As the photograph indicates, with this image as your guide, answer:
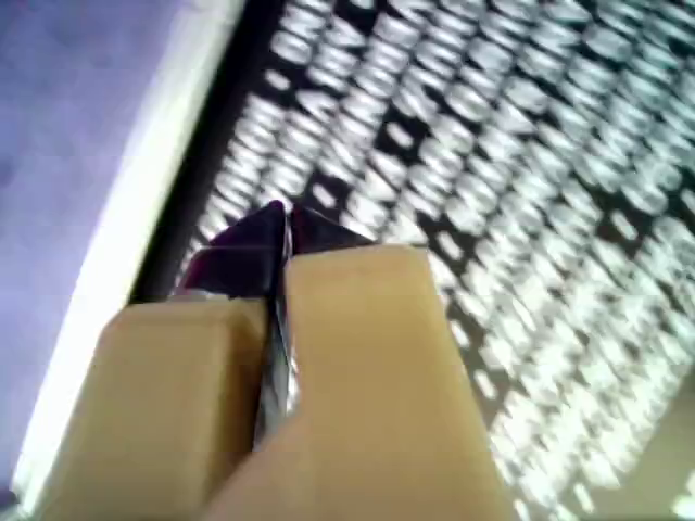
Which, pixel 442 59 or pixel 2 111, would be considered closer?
pixel 2 111

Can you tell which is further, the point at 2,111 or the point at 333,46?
the point at 333,46

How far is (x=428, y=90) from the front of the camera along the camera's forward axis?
0.48 metres

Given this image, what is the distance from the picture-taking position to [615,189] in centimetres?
45.0

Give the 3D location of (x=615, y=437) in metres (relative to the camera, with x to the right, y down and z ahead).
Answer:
(0.225, 0.133, 0.476)

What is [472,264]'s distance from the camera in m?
0.49

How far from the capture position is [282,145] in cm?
52.2

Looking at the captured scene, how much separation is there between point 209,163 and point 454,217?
24.1cm

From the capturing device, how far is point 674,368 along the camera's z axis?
0.46m

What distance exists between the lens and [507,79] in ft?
1.51

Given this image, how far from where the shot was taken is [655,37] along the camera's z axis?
42.9 cm

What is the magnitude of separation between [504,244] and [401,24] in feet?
0.69

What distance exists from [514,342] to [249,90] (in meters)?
0.34

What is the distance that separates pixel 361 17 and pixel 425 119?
10.7 cm

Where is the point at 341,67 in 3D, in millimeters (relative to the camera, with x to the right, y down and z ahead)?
(-11, -193, 497)

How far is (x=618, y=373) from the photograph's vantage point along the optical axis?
46.8cm

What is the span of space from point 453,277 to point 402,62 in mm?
193

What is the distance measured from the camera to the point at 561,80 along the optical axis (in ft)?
1.48

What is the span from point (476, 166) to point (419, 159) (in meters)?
0.05

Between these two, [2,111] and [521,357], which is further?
[521,357]

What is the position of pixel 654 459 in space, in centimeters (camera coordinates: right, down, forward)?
(25.7, 15.1, 47.0)
